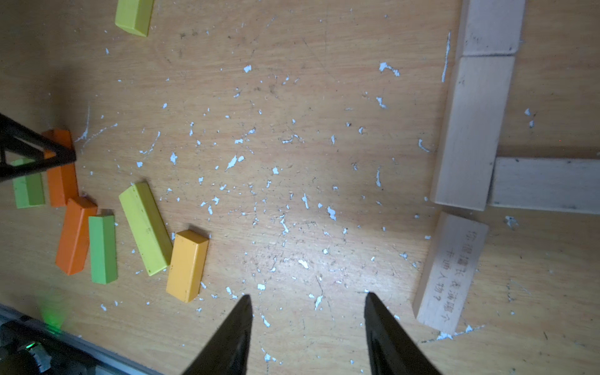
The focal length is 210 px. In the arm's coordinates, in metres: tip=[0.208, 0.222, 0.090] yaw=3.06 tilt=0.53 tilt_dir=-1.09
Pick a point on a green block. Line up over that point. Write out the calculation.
Green block: pixel (103, 246)
Going straight down, the gripper lands at: (333, 248)
Gap right in the image: about -0.265 m
Gap up in the image: about -0.019 m
Image right, in the arm's axes = (cos(yaw), sin(yaw)) = (cos(3.06), sin(3.06)) = (-0.997, 0.082)
Image up, in the arm's axes = (-sin(yaw), cos(yaw)) = (-0.082, -0.997)
Move = gap right * image right + gap up * image up = -0.265 * (-0.997, 0.082) + (-0.019) * (-0.082, -0.997) = (0.266, -0.003) m
Goal = tip + move = (0.208, 0.222) + (0.266, -0.003) = (0.474, 0.219) m
Distance to move = sqrt(0.266^2 + (-0.003)^2) = 0.266 m
Lined up before moving (within 0.02 m)? 0.266 >= 0.02, so no
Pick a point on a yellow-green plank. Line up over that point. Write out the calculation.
Yellow-green plank: pixel (155, 246)
Going straight down, the gripper lands at: (333, 248)
Gap right in the image: about -0.182 m
Gap up in the image: about -0.011 m
Image right, in the arm's axes = (cos(yaw), sin(yaw)) = (cos(3.06), sin(3.06)) = (-0.997, 0.082)
Image up, in the arm's axes = (-sin(yaw), cos(yaw)) = (-0.082, -0.997)
Move = gap right * image right + gap up * image up = -0.182 * (-0.997, 0.082) + (-0.011) * (-0.082, -0.997) = (0.182, -0.004) m
Goal = tip + move = (0.208, 0.222) + (0.182, -0.004) = (0.390, 0.218) m
Distance to move = sqrt(0.182^2 + (-0.004)^2) = 0.182 m
Lined up before moving (within 0.02 m)? 0.182 >= 0.02, so no
